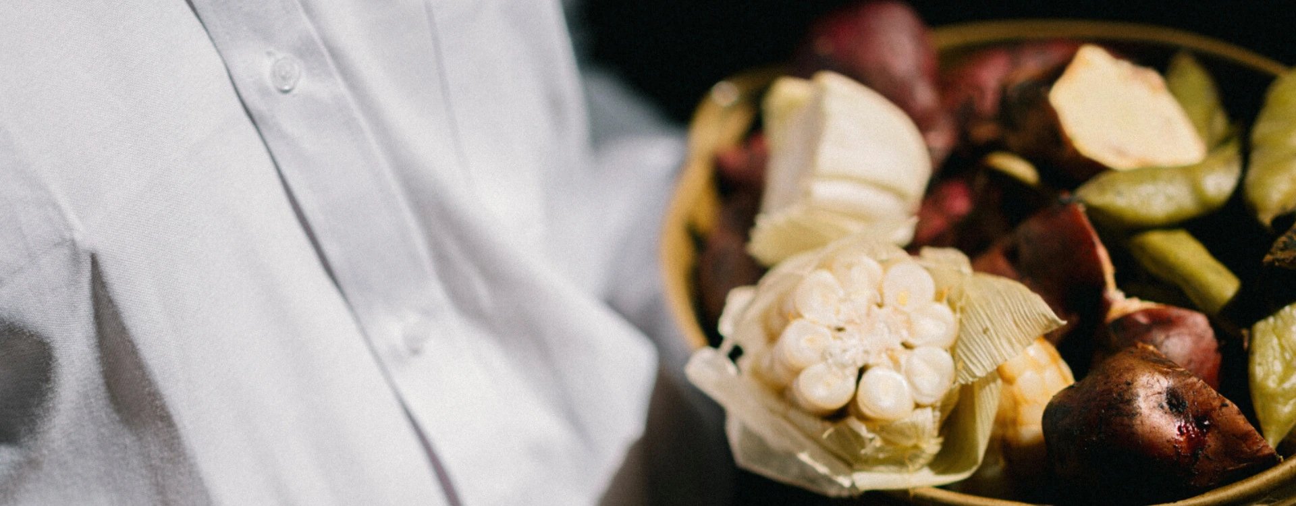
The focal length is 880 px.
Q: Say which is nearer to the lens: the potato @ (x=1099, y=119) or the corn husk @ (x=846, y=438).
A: corn husk
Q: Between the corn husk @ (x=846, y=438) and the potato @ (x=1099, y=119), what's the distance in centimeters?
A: 12.6
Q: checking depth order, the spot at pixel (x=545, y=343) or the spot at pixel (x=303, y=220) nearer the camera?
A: spot at pixel (x=303, y=220)
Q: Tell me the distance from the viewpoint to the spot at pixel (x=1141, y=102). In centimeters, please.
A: 27.2
